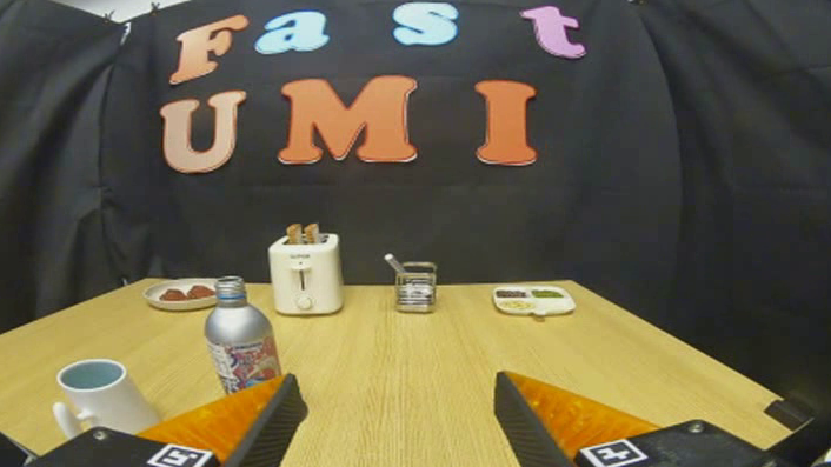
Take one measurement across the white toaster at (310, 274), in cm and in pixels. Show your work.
Actual span ~ 11.6 cm
Edge pixels: (271, 278), (341, 271)
Span in pixels = sqrt((341 - 271)**2 + (278 - 271)**2) = 70 px
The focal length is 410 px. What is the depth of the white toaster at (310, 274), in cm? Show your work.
Distance = focal length * actual span / span in pixels = 410 * 11.6 / 70 = 67.9 cm
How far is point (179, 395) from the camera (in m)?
0.319
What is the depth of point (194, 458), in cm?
6.5
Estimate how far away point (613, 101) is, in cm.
80.1
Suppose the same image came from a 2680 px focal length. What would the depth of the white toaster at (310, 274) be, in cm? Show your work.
Distance = focal length * actual span / span in pixels = 2680 * 11.6 / 70 = 444.1 cm
